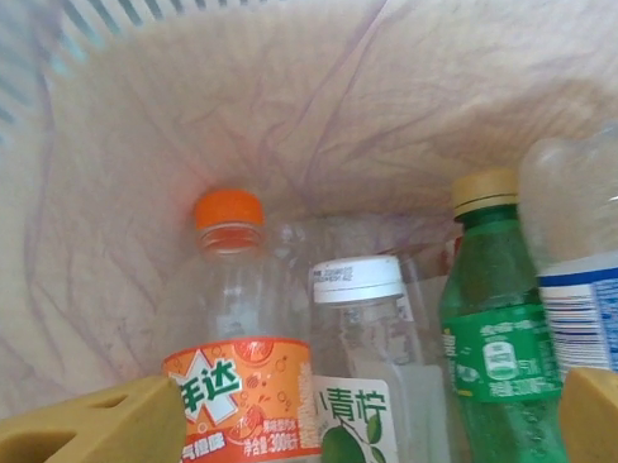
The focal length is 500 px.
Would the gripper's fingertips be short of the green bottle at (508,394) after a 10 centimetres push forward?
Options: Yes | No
No

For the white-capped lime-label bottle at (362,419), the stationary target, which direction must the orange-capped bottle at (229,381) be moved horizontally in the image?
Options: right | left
right

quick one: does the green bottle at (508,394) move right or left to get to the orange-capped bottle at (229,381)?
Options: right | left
left

